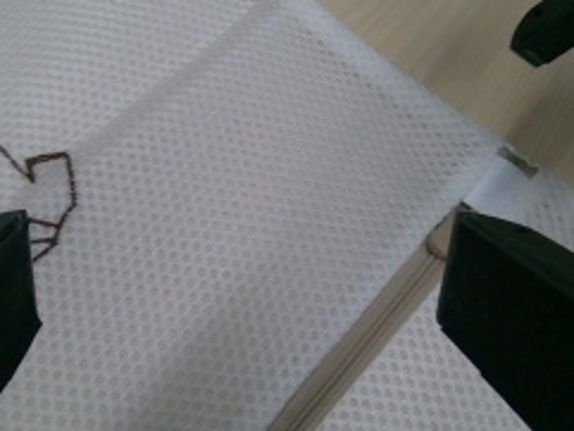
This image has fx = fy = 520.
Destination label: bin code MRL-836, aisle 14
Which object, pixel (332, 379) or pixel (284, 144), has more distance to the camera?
pixel (284, 144)
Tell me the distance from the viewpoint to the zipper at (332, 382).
16.9 cm
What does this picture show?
It shows a close view of white mesh fabric with a beige zipper and brown stitched lines, lying on a light wood-look surface between dark gripper fingers.
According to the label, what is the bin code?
The bin code is MRL-836.
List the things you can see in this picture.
White mesh fabric, a beige zipper, brown stitching, a light wood-look surface and dark gripper parts.
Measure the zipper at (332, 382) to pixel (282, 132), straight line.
9.4 cm
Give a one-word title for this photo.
Mesh
